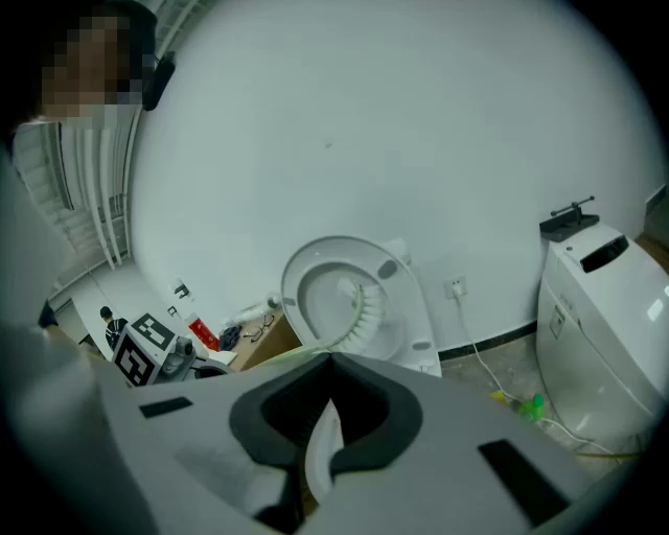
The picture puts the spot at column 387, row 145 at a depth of 35.3 centimetres.
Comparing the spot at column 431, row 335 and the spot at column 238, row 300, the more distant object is the spot at column 238, row 300.
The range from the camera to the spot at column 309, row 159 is 42.6 centimetres.
